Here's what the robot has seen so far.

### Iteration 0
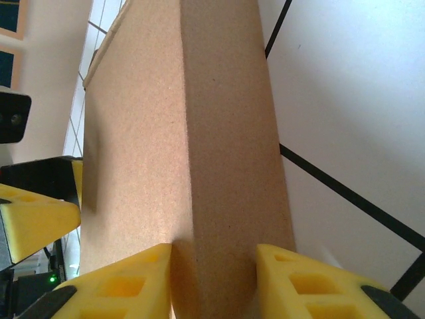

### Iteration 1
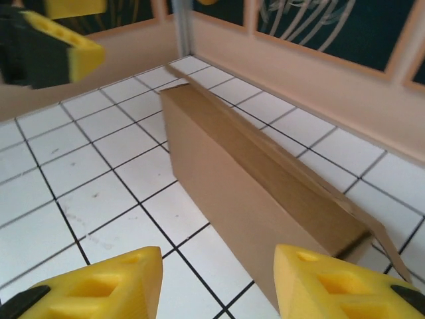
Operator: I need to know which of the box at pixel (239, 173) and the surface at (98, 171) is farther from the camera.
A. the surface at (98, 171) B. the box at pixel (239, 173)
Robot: A.
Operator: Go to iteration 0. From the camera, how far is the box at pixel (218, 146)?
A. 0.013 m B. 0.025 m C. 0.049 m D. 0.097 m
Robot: D.
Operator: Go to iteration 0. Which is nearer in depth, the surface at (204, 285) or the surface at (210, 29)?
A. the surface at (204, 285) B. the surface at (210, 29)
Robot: A.
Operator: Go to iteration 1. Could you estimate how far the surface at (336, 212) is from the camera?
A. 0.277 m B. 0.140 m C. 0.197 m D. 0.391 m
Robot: C.
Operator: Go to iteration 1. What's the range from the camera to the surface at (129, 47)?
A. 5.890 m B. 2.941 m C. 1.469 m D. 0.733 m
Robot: D.
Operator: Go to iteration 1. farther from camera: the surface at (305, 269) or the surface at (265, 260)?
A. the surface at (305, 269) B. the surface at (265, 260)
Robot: B.
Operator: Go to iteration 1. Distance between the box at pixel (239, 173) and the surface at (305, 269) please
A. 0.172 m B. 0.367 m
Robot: A.
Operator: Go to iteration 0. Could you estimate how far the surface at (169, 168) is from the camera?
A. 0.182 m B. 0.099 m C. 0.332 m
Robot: B.
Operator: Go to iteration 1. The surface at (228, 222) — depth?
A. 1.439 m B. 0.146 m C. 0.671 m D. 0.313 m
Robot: D.
